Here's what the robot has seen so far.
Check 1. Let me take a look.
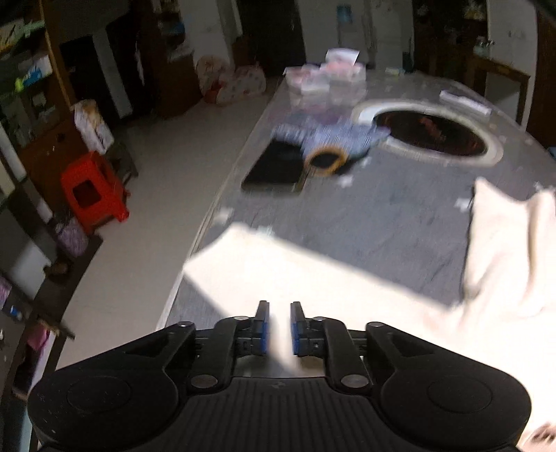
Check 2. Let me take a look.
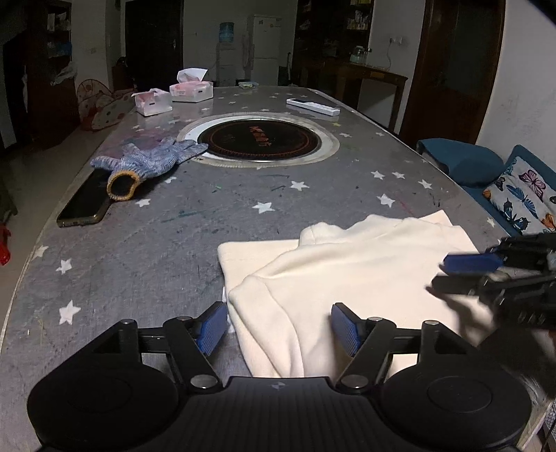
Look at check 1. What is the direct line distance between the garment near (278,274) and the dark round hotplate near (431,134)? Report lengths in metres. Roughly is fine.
0.41 metres.
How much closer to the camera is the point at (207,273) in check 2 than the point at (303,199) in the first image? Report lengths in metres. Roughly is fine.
0.08 metres.
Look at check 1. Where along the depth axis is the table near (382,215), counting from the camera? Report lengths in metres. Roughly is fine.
0.26 metres.
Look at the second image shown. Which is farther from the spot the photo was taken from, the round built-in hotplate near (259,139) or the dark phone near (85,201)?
The round built-in hotplate.
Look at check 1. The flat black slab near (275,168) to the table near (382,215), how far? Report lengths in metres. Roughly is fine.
0.16 metres.
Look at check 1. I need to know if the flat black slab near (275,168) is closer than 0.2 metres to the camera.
No.
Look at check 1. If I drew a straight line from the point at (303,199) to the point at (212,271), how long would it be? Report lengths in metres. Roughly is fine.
0.13 metres.
